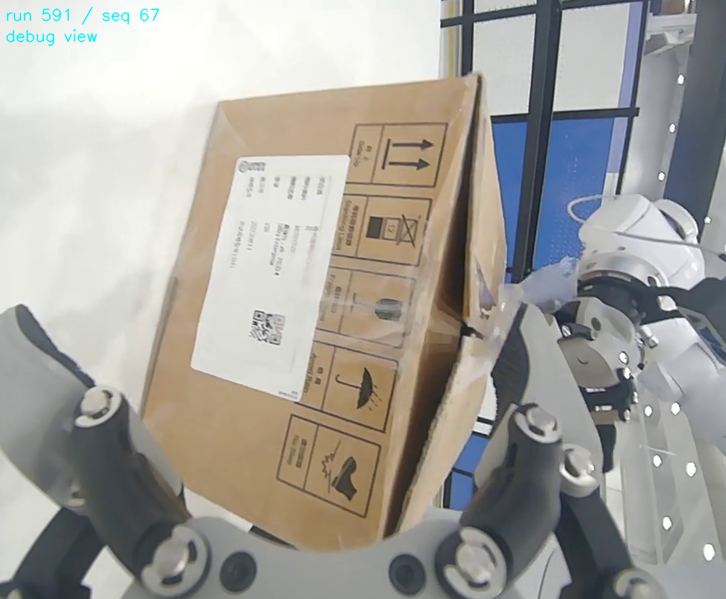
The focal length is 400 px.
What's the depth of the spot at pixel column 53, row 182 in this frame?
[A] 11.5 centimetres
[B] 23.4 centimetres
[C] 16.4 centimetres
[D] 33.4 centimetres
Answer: C
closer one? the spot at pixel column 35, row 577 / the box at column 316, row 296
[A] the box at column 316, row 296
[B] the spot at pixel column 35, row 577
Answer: B
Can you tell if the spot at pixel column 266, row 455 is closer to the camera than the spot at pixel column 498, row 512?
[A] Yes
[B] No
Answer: B
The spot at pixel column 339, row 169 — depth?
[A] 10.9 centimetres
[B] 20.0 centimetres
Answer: B
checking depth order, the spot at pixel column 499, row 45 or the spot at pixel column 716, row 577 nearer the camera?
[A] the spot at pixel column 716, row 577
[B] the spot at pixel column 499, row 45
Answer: A
